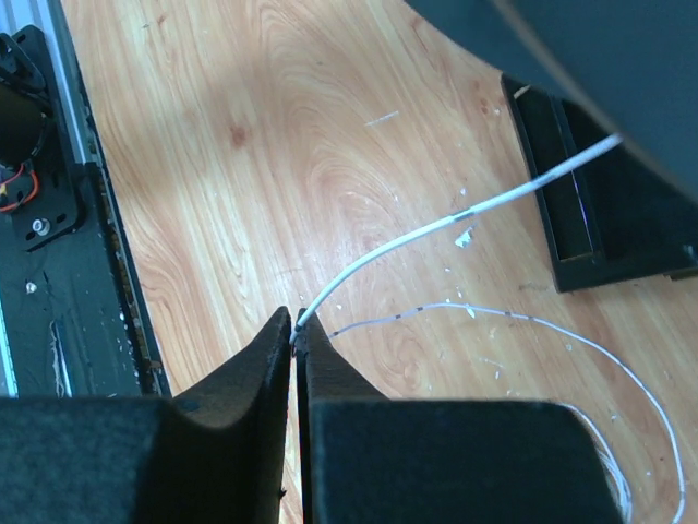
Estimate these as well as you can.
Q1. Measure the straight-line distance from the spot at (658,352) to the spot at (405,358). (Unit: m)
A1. 0.129

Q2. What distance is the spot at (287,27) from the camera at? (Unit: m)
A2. 0.332

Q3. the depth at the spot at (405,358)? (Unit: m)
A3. 0.284

